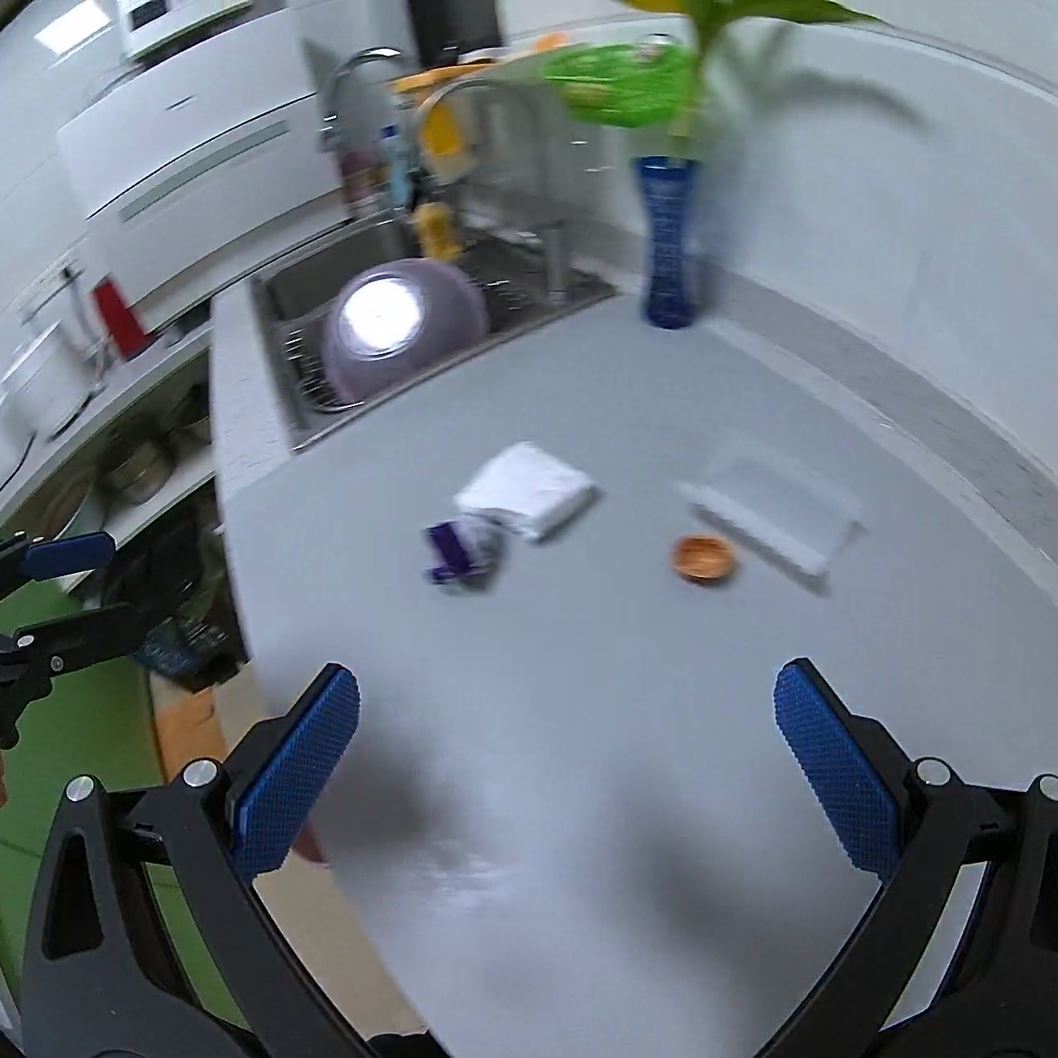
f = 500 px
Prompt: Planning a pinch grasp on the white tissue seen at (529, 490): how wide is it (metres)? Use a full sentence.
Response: The white tissue seen at (529, 490) is roughly 0.072 metres across.

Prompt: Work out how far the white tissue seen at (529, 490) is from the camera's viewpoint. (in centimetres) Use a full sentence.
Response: In camera coordinates, the white tissue seen at (529, 490) has a depth of 32.9 centimetres.

